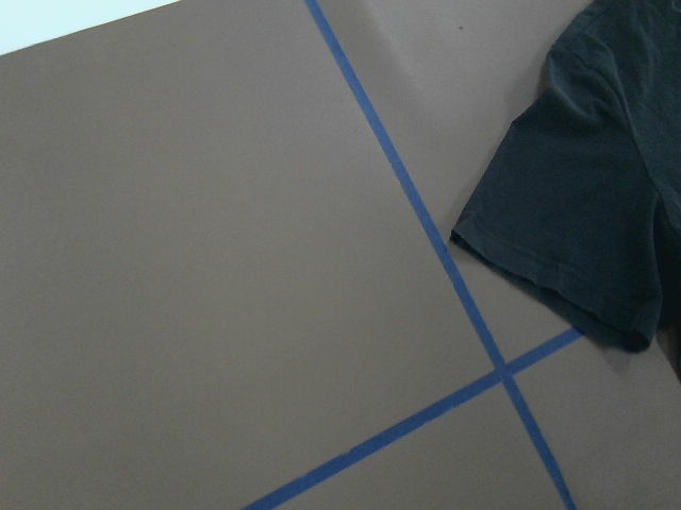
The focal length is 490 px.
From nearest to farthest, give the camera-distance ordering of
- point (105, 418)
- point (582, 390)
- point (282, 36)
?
point (105, 418) → point (582, 390) → point (282, 36)

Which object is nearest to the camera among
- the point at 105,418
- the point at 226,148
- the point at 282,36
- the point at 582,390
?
the point at 105,418

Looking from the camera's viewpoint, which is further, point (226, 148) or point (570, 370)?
point (226, 148)

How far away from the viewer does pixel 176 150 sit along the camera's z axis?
0.422m

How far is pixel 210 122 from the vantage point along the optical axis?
1.419 feet

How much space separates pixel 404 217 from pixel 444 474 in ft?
0.672

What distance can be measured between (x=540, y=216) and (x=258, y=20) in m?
0.316

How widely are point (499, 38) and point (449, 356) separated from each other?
12.49 inches

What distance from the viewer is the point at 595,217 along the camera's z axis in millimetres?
437

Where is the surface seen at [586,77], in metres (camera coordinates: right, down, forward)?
(0.234, -0.173, 0.471)

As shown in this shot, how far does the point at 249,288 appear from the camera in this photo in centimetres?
39.4

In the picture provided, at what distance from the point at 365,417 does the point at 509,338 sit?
0.132 m

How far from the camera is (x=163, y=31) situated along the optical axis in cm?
45.2

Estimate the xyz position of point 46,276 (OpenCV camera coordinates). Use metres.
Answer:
(-0.229, 0.015, 0.384)

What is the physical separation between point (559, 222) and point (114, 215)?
1.232 ft

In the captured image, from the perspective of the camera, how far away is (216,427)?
36.4cm

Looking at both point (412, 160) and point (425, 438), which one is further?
point (412, 160)

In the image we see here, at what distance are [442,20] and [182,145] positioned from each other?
27.9 centimetres

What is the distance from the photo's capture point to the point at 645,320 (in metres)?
0.405

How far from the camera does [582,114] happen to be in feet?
1.523

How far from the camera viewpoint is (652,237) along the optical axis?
1.411 feet

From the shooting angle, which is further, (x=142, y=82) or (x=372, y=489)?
(x=142, y=82)

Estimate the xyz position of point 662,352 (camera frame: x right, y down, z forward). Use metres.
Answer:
(0.263, 0.078, 0.404)
